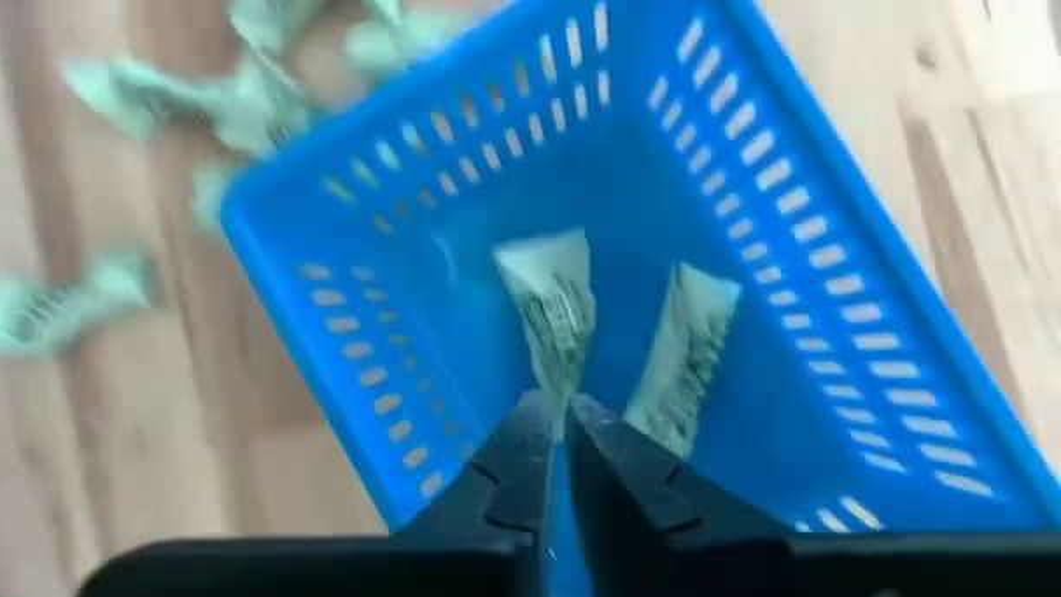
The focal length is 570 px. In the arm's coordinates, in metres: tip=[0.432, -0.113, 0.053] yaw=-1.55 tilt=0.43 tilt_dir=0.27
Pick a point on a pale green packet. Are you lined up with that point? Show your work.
Pale green packet: pixel (32, 317)
Spot straight below the gripper: (568, 392)
Offset right in the picture ~ -0.162 m
Offset up in the picture ~ 0.021 m
Picture right, in the arm's axes = (cos(yaw), sin(yaw)) = (cos(-1.55), sin(-1.55)) = (0.021, -1.000)
Picture up, in the arm's axes = (-sin(yaw), cos(yaw)) = (1.000, 0.021)
Move = offset right * picture right + offset up * picture up = -0.162 * (0.021, -1.000) + 0.021 * (1.000, 0.021) = (0.018, 0.162) m
New position = tip + move = (0.432, -0.113) + (0.018, 0.162) = (0.450, 0.049) m
Distance to move = sqrt(0.018**2 + 0.162**2) = 0.163 m
Lined up (within 0.02 m)? 0.163 >= 0.02, so no
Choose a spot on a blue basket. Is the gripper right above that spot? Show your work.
Blue basket: pixel (615, 116)
Spot straight below the gripper: (568, 392)
Offset right in the picture ~ 0.014 m
Offset up in the picture ~ 0.077 m
Picture right, in the arm's axes = (cos(yaw), sin(yaw)) = (cos(-1.55), sin(-1.55)) = (0.021, -1.000)
Picture up, in the arm's axes = (-sin(yaw), cos(yaw)) = (1.000, 0.021)
Move = offset right * picture right + offset up * picture up = 0.014 * (0.021, -1.000) + 0.077 * (1.000, 0.021) = (0.077, -0.012) m
New position = tip + move = (0.432, -0.113) + (0.077, -0.012) = (0.509, -0.125) m
Distance to move = sqrt(0.077**2 + (-0.012)**2) = 0.078 m
Lined up (within 0.02 m)? 0.078 >= 0.02, so no
